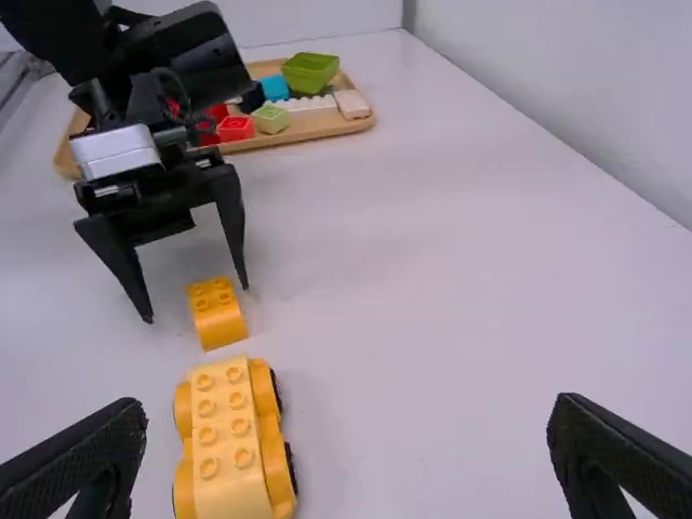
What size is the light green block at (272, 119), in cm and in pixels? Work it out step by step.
Physical span: about 4.3 cm
Edge pixels: (253, 119), (289, 119)
Apparent span = 289 - 253 = 36 px
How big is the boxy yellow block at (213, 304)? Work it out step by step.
Physical span: about 5.1 cm
Edge pixels: (206, 280), (226, 344)
Apparent span = sqrt((226 - 206)^2 + (344 - 280)^2) = 67 px
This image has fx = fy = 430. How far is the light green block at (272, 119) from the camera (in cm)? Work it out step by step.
Depth = focal length * physical span / apparent span = 430 * 4.3 / 36 = 51.4 cm
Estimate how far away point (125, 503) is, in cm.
8.8
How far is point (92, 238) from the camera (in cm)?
26.9
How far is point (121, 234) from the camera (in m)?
0.292
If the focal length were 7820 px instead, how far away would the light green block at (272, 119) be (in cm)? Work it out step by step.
Depth = focal length * physical span / apparent span = 7820 * 4.3 / 36 = 934.1 cm
